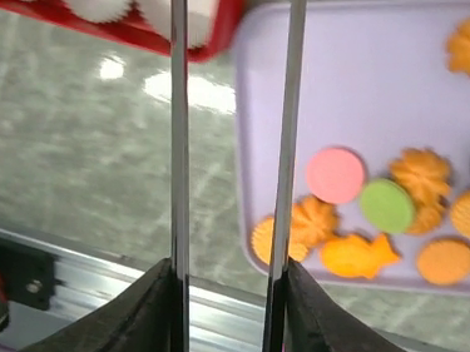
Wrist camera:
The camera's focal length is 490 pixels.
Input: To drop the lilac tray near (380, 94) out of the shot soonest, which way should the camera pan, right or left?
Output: left
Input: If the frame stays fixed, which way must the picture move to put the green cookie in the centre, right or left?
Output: left
